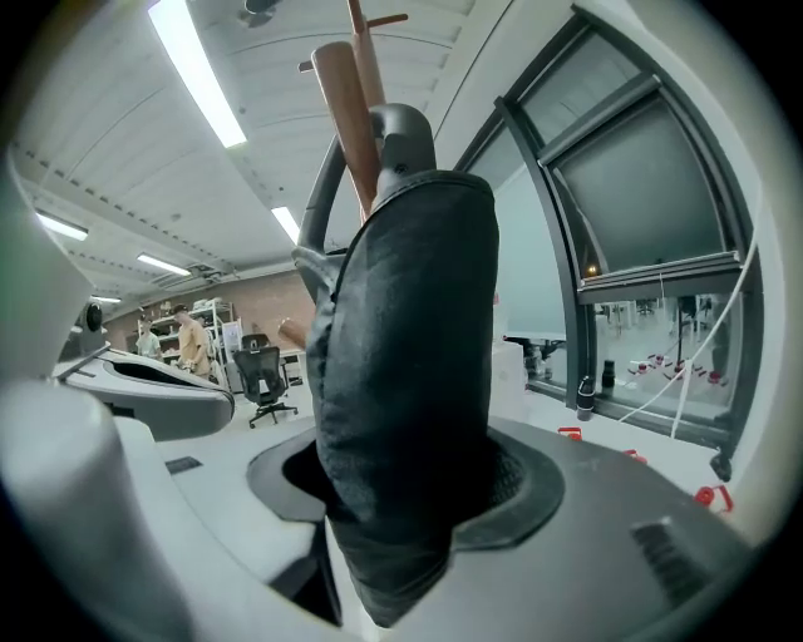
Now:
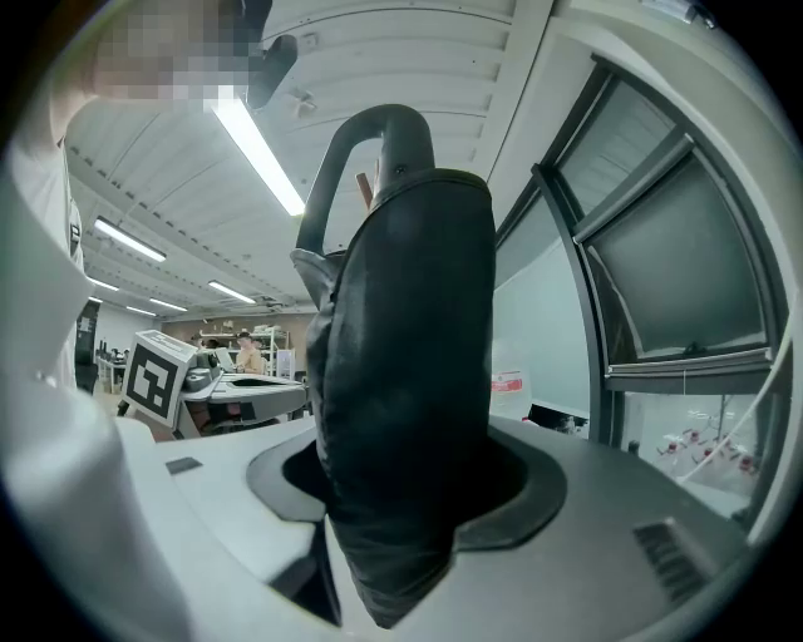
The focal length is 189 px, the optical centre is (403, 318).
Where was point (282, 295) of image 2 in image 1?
[219, 261]
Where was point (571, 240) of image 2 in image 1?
[536, 164]
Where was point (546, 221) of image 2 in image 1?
[510, 150]
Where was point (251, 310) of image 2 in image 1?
[188, 285]
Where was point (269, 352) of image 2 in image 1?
[213, 329]
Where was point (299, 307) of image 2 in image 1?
[239, 273]
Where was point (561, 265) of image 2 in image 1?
[527, 189]
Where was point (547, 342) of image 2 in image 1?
[513, 270]
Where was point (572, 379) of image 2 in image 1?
[542, 302]
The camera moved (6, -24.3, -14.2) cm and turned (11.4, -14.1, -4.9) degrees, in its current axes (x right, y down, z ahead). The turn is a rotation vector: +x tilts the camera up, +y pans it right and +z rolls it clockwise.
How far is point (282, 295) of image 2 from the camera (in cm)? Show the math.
Same point in image 1: (219, 261)
Lens distortion: too large to triangulate
Estimated depth ~ 426.4 cm
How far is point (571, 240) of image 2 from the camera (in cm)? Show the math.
Same point in image 1: (536, 164)
Lens distortion: too large to triangulate
Estimated depth ~ 87.9 cm
